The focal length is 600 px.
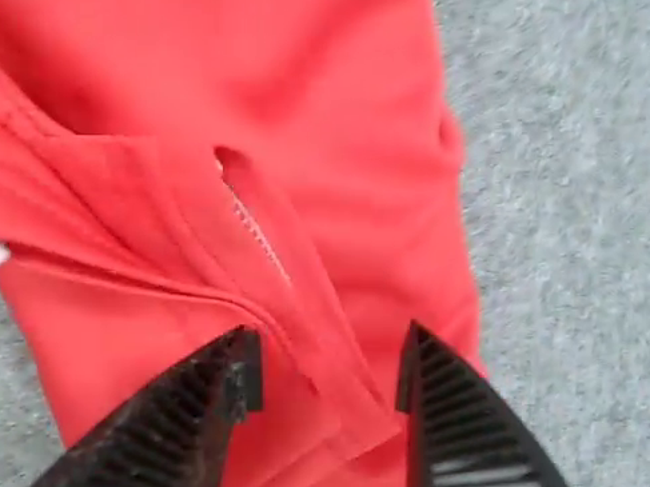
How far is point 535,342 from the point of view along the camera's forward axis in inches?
8.98

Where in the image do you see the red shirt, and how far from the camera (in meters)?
(188, 112), 0.142 meters

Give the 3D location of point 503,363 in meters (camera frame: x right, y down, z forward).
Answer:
(0.066, 0.044, 0.225)

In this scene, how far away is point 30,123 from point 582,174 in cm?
17.7

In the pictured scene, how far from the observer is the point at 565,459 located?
0.814 ft

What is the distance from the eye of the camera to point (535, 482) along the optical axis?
3.47 inches

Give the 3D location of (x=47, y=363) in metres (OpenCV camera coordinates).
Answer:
(-0.068, 0.029, 0.145)

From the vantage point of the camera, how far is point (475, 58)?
0.635ft

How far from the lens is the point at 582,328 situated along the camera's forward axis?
9.23 inches

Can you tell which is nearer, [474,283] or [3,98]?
[3,98]

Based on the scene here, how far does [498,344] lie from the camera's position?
0.730 ft

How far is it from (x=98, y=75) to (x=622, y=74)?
6.76 inches

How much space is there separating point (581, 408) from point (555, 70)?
0.432ft

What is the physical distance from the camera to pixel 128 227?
0.142 m

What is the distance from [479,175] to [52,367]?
14.1cm

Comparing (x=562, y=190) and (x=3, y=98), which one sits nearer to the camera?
(x=3, y=98)

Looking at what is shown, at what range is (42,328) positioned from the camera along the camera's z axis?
144 millimetres
